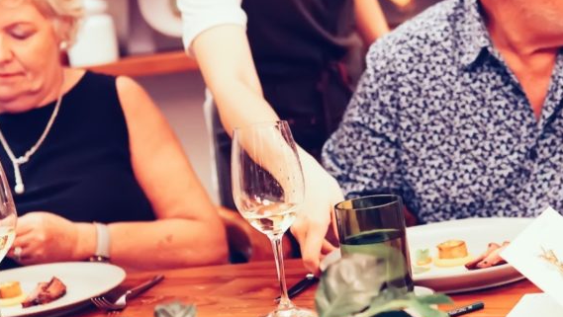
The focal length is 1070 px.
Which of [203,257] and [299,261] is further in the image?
[203,257]

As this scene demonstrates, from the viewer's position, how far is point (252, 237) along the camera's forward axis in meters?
2.16

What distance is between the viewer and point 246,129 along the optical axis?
1.33 m

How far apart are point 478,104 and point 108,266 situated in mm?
809

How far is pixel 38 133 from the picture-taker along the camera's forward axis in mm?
2382

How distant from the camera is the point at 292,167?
1.33 m

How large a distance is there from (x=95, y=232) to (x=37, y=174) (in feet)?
1.05

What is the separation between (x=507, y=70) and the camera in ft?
6.79

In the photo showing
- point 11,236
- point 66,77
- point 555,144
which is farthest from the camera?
point 66,77

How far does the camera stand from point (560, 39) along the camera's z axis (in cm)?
204

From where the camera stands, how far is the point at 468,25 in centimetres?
214

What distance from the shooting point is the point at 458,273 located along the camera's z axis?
131 cm

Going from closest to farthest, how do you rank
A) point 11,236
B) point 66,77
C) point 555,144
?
point 11,236 < point 555,144 < point 66,77

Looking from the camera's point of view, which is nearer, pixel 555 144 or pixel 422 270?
pixel 422 270

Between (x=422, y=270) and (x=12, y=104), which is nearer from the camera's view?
(x=422, y=270)

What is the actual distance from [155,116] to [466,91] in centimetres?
70

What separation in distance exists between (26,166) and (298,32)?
26.7 inches

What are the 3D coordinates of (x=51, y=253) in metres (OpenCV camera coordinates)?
(-0.43, 0.18, 2.01)

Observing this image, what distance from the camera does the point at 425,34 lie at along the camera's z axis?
218cm

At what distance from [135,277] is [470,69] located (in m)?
0.81

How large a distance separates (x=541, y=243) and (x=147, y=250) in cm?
119

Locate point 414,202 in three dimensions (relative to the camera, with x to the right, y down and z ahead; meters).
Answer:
(0.27, 0.09, 2.19)

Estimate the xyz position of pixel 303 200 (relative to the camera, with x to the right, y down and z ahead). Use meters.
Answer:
(0.03, 0.05, 1.37)
